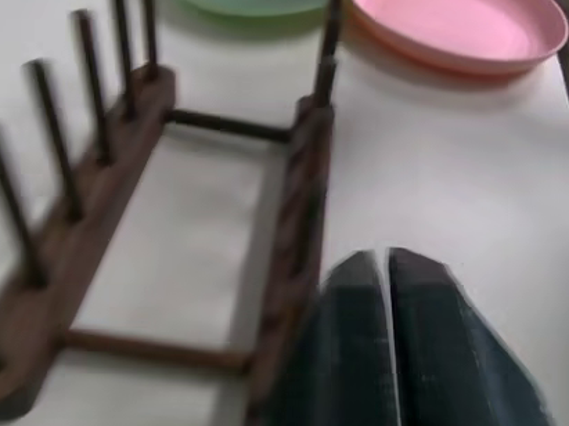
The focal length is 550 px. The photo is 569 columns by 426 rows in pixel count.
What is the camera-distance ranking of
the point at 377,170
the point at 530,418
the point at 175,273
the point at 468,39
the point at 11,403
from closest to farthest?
the point at 530,418, the point at 11,403, the point at 175,273, the point at 377,170, the point at 468,39

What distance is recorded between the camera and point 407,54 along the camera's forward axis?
1.353ft

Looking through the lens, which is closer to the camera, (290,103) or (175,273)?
(175,273)

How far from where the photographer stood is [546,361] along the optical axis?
0.246 meters

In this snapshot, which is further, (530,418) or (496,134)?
(496,134)

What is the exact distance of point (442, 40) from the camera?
0.436 metres

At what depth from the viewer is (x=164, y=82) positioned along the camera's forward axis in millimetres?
317

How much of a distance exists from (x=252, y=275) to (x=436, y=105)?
0.199m

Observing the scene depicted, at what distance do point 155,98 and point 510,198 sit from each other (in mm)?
214

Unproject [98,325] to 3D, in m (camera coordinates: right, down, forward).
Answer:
(-0.076, 0.047, 0.229)

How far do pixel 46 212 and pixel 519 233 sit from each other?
24.5 centimetres

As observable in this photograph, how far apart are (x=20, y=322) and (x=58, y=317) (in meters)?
0.014

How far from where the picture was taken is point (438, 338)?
0.068 meters

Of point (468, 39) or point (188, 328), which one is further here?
point (468, 39)

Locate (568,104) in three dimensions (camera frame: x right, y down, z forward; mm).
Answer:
(217, -84, 403)

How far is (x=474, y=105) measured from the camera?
38.2cm

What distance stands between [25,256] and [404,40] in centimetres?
30.4

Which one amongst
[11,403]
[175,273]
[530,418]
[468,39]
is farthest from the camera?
[468,39]

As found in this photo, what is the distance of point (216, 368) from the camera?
0.722 feet

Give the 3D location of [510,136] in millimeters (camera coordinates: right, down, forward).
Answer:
(154, -53, 364)

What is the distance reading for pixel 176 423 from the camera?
0.205m

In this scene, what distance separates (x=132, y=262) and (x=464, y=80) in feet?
0.923

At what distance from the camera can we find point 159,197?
284mm
